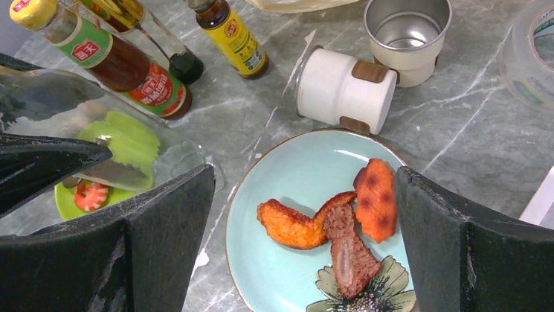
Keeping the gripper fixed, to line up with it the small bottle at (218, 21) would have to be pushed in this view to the right.
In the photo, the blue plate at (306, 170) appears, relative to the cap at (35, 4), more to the right.
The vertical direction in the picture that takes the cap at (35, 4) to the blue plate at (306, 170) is down.
